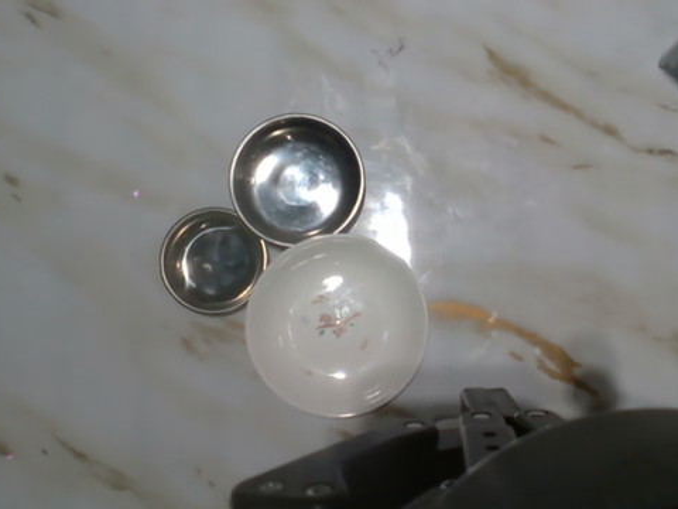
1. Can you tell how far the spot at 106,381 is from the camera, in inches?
14.9 in
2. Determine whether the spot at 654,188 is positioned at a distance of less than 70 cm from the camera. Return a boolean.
True
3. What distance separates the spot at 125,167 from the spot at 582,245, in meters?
0.276 m
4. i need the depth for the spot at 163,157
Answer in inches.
15.3 in
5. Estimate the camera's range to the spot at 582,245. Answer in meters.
0.370 m
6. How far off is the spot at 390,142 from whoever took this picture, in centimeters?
38.3 cm
